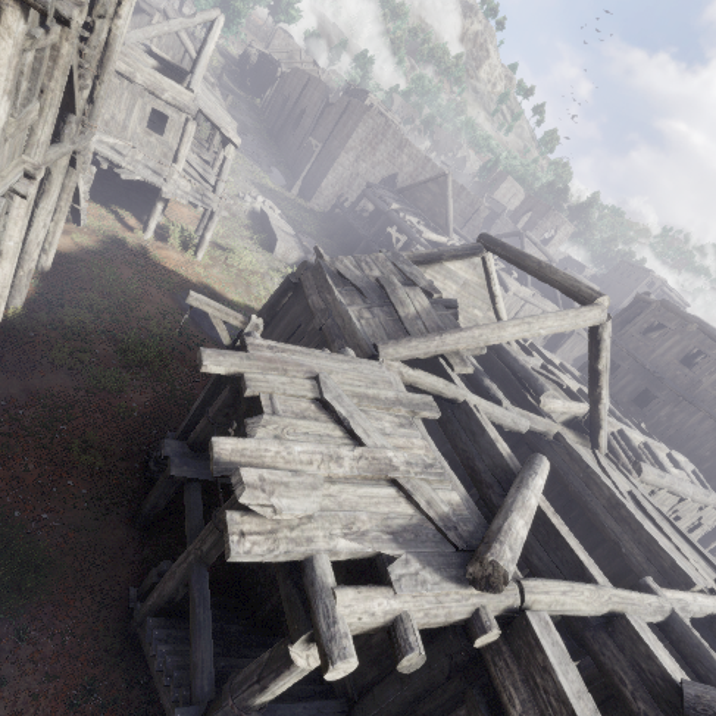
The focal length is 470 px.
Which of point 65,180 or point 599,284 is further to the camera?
point 599,284

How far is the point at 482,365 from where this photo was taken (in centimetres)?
1543

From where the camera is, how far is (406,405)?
7.77m

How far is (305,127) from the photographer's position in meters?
50.8

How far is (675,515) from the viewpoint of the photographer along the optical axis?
1696 centimetres

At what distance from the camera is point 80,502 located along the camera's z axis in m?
9.10

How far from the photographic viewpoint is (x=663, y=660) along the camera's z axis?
6280 mm

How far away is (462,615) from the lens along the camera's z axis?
5.02m

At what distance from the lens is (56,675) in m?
6.67

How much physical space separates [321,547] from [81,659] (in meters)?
5.44

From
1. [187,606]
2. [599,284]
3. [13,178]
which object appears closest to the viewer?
[13,178]

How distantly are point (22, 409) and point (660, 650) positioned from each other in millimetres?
12473

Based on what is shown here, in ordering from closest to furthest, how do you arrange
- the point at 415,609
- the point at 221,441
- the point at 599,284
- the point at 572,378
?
the point at 415,609
the point at 221,441
the point at 572,378
the point at 599,284

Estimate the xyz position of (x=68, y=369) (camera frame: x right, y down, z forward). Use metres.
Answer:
(-7.52, 0.32, 11.69)

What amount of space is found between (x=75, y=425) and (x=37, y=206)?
532 cm

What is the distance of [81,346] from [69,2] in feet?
27.2

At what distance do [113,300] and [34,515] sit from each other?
820 centimetres

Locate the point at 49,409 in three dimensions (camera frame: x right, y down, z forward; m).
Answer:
(-7.17, 1.20, 10.39)

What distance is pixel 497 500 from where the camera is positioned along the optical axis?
8617mm

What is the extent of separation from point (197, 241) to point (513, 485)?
65.5 ft

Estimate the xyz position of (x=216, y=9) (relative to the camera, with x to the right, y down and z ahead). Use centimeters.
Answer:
(-644, -1565, 2180)

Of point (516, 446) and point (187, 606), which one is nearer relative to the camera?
point (187, 606)

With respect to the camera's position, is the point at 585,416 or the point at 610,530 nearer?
the point at 610,530
